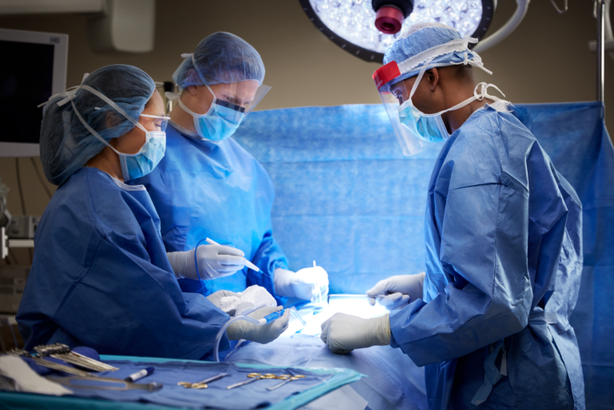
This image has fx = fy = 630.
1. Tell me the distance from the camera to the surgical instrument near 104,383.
It's about 1.09 m away.
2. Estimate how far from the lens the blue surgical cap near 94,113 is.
Roughly 1.56 m.
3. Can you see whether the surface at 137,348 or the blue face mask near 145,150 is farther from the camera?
I'd go with the blue face mask near 145,150.
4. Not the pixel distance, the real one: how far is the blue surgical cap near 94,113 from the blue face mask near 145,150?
About 0.16 m.
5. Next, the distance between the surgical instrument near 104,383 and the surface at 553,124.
It's about 1.67 m.
